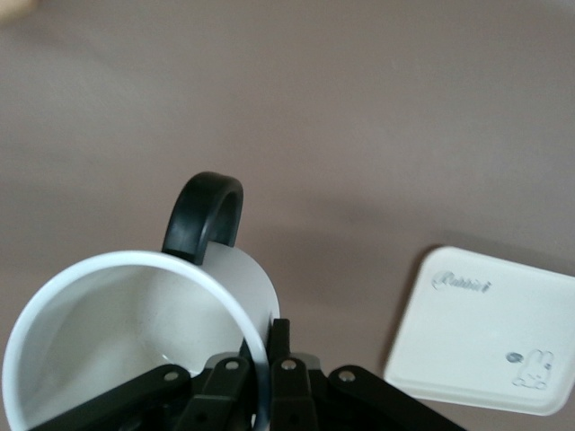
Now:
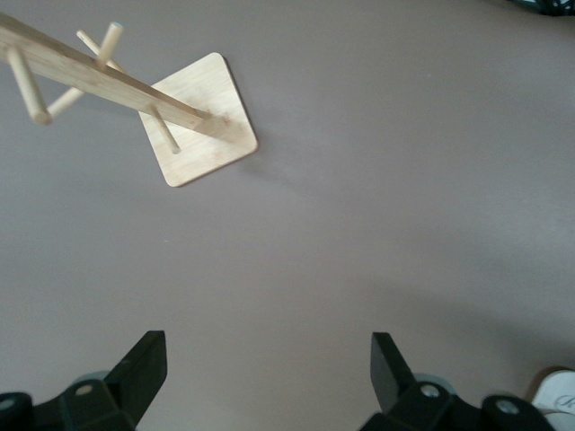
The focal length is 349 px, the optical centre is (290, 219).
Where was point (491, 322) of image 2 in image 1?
[371, 212]
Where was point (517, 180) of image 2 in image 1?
[386, 41]
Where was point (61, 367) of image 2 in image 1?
out of view
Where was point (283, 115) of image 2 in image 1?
out of view
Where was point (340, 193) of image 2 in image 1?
[176, 68]
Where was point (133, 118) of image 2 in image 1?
out of view
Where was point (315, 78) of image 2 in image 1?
out of view
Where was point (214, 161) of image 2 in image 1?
out of view
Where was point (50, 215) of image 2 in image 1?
out of view
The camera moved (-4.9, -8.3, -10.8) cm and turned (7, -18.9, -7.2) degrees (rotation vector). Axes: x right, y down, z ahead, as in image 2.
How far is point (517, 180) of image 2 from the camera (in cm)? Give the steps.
Match in image 1: (386, 41)
Lens distortion: small
With the camera's turn undone = (386, 41) rotated by (-7, 18.9, 7.2) degrees = (541, 89)
Disparity in y = 89 - 180 = -91 px
Pixels from centre = 89 - 219 = -130 px
Depth = (focal length * move down - pixels from centre * move ahead) / disparity = (349 * (-8.3) - (-130) * (-10.8)) / (-91) = (-2896.7 - 1404) / (-91) = -4300.7 / (-91) = 47.3 cm
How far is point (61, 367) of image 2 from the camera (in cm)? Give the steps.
Match in image 1: out of view, so can't triangulate
Depth by eye ≈ 63.2 cm
